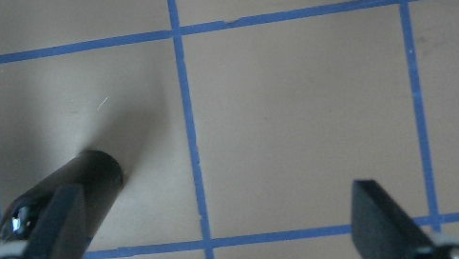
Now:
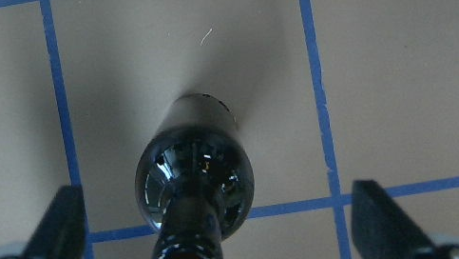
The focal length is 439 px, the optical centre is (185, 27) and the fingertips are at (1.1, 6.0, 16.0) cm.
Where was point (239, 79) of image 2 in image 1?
[128, 139]
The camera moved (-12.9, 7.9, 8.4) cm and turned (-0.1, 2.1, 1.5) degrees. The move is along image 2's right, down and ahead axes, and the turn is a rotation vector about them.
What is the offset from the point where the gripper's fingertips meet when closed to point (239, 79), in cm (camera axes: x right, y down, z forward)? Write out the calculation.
Same point in image 1: (128, 139)
Lens distortion: small
Without the rotation = (128, 139) rotated by (0.1, -2.1, -1.5) degrees = (115, 140)
Shift in x = 115 - 239 = -124 px
Pixels from centre = 115 - 185 = -70 px
Depth = (focal length * move right - pixels from centre * move ahead) / shift = (439 * (-12.9) - (-70) * 8.4) / (-124) = (-5663.1 - (-588)) / (-124) = -5075.1 / (-124) = 40.9 cm
Right of the camera = (x - centre x) * depth / focal length = (239 - 185) * 40.9 / 439 = 5.0 cm
Down from the camera = (y - centre y) * depth / focal length = (79 - 27) * 40.9 / 439 = 4.8 cm
From the fingertips = (right, down, depth) - fingertips = (5.0, 4.8, 40.9) - (1.1, 6.0, 16.0) = (3.9, -1.2, 24.9) cm
Between the fingers? no
